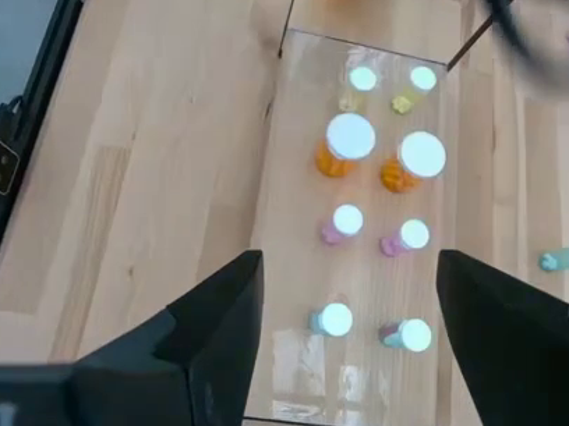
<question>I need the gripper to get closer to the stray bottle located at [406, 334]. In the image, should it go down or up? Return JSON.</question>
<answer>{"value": "down"}</answer>
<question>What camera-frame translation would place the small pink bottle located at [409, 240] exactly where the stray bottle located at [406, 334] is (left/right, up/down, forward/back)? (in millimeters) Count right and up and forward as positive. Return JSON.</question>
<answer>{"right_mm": -8, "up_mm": -76, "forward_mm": -24}</answer>
